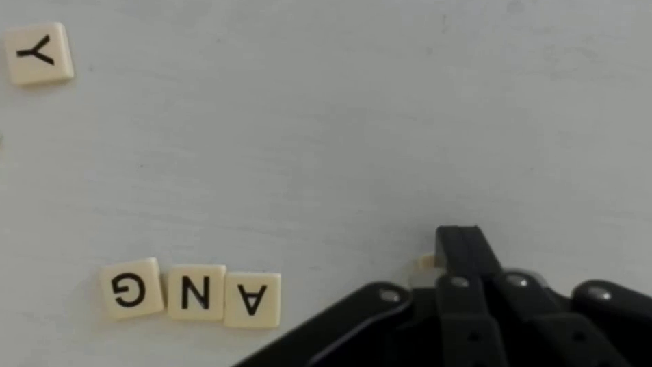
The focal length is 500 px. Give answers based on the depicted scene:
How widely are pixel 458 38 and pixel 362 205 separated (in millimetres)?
68

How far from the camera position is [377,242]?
17.7 centimetres

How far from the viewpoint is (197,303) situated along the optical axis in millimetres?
176

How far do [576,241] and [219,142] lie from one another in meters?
0.133

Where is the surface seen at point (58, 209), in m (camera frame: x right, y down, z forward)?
(-0.090, 0.009, 0.180)

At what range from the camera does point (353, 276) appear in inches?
6.99

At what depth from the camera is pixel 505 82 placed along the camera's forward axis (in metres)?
0.176

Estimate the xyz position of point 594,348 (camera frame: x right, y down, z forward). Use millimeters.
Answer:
(50, 31, 89)

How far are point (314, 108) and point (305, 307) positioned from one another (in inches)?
2.76

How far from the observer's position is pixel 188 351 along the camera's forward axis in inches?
7.05

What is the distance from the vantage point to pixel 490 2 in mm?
176

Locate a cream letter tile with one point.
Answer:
(425, 262)

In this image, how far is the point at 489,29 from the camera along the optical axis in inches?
6.93

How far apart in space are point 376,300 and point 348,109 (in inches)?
3.21

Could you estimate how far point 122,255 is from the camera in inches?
7.07
